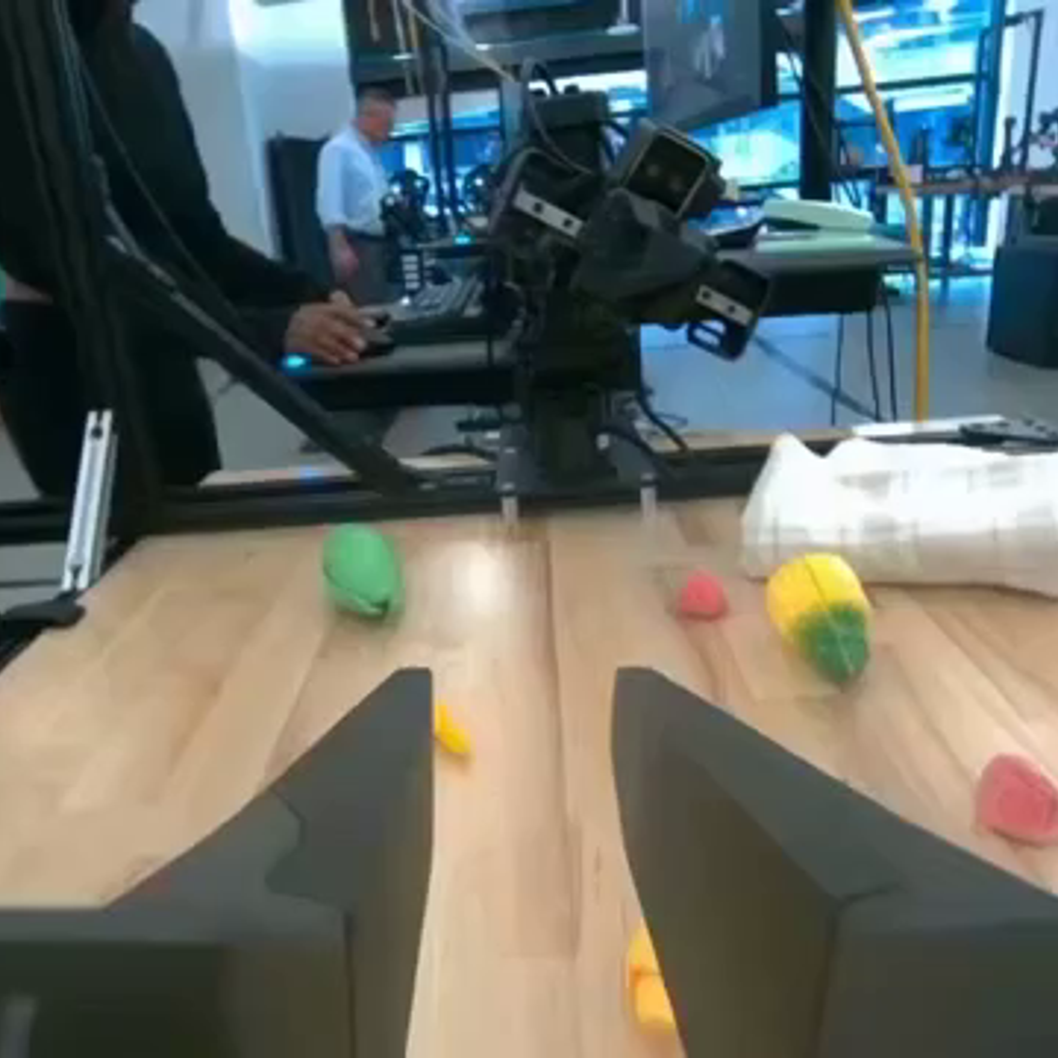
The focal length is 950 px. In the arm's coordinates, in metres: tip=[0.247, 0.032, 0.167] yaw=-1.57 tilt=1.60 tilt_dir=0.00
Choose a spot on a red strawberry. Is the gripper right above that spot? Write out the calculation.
Red strawberry: at (1024, 809)
Where the gripper would land: below the image
Gap right in the image ≈ 0.183 m
Gap up in the image ≈ 0.198 m
Image right, in the arm's axes = (cos(yaw), sin(yaw)) = (cos(-1.57), sin(-1.57)) = (0.001, -1.000)
Image up, in the arm's axes = (-sin(yaw), cos(yaw)) = (1.000, 0.001)
Move = gap right × image right + gap up × image up = 0.183 × (0.001, -1.000) + 0.198 × (1.000, 0.001) = (0.198, -0.183) m
New position = tip + move = (0.247, 0.032) + (0.198, -0.183) = (0.445, -0.151) m
Distance to move = √(0.198² + (-0.183)²) = 0.270 m
Lined up (within 0.02 m)? 0.270 ≥ 0.02, so no
